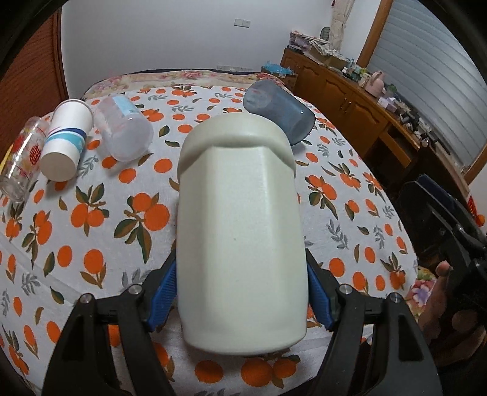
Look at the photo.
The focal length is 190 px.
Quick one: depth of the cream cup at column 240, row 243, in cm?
8.0 centimeters

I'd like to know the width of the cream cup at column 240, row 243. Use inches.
2.6 inches

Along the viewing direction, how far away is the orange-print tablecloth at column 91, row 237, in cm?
12.7 centimeters

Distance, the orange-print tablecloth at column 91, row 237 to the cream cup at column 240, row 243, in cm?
14.4 centimeters

